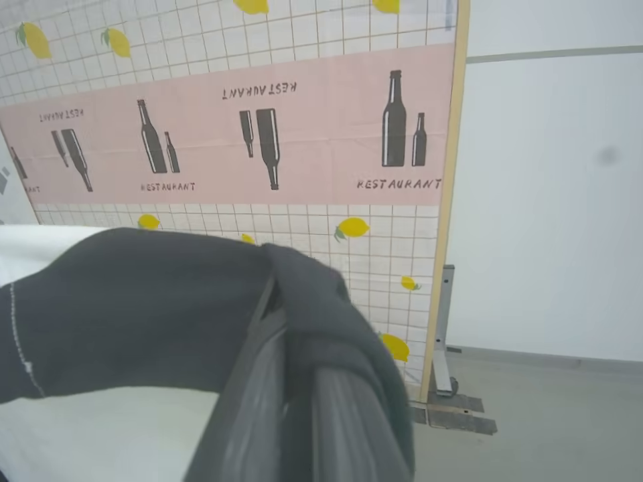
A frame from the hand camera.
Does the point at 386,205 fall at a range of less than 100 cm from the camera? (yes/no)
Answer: yes
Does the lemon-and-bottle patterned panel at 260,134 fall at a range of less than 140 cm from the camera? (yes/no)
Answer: yes
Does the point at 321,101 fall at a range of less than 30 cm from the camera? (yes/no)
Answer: no
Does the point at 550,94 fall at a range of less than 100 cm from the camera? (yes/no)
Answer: yes
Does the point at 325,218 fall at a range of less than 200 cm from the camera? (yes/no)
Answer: yes
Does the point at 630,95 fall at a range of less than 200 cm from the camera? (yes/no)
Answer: yes
